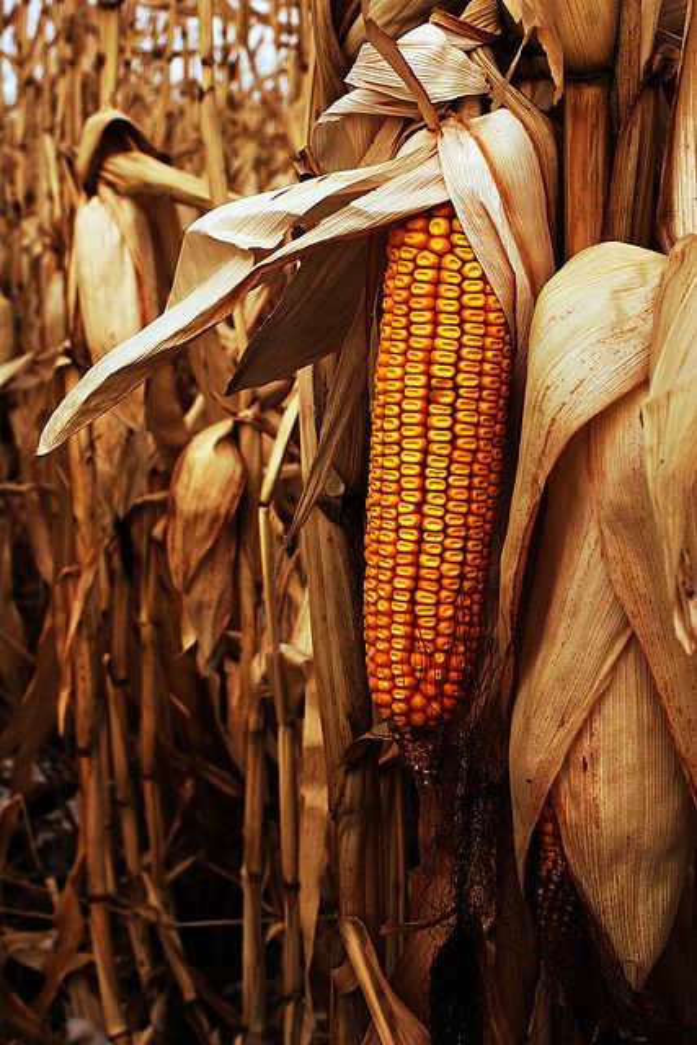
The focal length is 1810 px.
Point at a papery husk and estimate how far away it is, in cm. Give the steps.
Position in the image: (389, 201)
Edges: (46, 431), (536, 162)
Apparent size = √((536 - 46)² + (431 - 162)²) = 559 px
Physical size ≈ 19.5 cm
Distance = focal length × physical size / apparent size = 1810 × 19.5 / 559 = 63.1 cm
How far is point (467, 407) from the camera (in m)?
0.618
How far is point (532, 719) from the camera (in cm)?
62.7
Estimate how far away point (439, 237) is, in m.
0.626
